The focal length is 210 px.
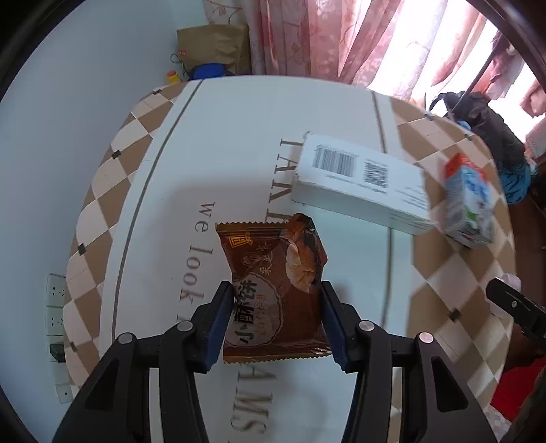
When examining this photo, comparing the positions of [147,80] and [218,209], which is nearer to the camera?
[218,209]

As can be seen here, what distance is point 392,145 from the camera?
0.166m

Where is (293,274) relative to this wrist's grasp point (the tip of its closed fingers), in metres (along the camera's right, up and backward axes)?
(0.009, 0.014, 0.031)

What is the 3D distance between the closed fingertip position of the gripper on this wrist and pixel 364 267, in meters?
0.064

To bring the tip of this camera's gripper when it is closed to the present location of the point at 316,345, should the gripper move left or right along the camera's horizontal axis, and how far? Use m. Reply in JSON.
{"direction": "right", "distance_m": 0.022}

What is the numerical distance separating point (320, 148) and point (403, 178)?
61mm

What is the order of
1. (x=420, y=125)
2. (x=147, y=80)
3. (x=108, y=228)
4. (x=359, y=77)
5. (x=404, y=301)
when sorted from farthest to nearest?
1. (x=359, y=77)
2. (x=147, y=80)
3. (x=420, y=125)
4. (x=108, y=228)
5. (x=404, y=301)

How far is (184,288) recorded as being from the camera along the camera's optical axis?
138 millimetres

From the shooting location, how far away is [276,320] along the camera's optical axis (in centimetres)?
9.7

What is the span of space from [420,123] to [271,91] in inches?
6.92

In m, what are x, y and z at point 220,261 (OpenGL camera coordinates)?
(-0.038, -0.021, -0.143)

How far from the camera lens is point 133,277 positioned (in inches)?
5.55

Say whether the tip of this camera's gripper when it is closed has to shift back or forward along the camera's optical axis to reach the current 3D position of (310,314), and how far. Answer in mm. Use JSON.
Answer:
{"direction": "back", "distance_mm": 33}

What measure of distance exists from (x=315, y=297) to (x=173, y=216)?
123 mm

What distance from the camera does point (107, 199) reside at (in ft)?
0.538

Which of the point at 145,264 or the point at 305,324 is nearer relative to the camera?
the point at 305,324

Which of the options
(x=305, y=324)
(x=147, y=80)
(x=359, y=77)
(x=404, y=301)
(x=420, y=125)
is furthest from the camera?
(x=359, y=77)

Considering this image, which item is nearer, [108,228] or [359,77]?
[108,228]

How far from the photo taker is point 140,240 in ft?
0.491

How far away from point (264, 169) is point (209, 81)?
166 millimetres

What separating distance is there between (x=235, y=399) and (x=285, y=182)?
6.62 inches

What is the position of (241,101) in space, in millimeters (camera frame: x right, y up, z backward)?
(-35, 137, -189)

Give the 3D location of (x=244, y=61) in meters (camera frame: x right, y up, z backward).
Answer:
(-0.116, 0.658, -0.605)

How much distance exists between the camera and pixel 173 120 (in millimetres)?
187

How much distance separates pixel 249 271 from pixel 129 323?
0.408ft

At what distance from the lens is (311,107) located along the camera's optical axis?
182mm

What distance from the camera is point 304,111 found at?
18.0 centimetres
